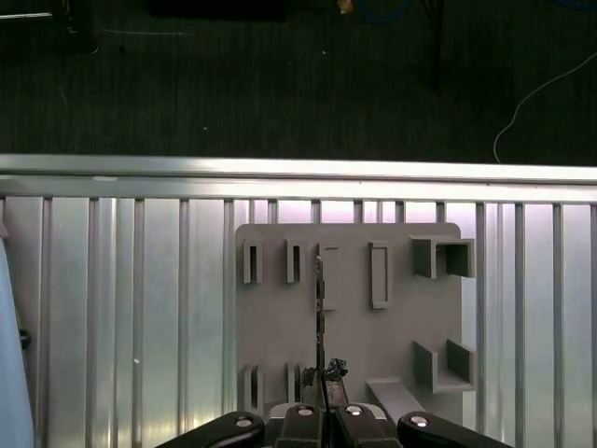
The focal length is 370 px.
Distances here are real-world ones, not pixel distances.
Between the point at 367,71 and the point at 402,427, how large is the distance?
1.210 meters

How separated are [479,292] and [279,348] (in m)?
0.196

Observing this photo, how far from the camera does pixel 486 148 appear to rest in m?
1.193

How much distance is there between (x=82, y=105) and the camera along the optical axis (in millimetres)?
1101

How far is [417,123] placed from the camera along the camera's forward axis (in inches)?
46.23

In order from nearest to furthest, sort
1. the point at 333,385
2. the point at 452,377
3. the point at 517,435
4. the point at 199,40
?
the point at 333,385, the point at 452,377, the point at 517,435, the point at 199,40

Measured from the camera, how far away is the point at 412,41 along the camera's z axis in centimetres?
118.3

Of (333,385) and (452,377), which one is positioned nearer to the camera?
(333,385)

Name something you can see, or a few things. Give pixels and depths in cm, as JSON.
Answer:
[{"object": "grey tray", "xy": [401, 327], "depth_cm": 33.6}]

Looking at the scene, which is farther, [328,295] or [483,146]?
[483,146]

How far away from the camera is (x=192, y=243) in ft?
1.086

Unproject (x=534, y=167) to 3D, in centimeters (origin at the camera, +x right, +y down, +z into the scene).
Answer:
(23.0, -6.0, 35.4)

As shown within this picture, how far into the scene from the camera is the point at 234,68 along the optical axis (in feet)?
3.709

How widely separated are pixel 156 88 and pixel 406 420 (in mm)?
1206

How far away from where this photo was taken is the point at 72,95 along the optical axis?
1100 millimetres

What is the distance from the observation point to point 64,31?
109.9cm

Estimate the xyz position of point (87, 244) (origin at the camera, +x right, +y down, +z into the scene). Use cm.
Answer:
(-18.5, 1.3, 32.3)

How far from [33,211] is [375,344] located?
32.5 centimetres
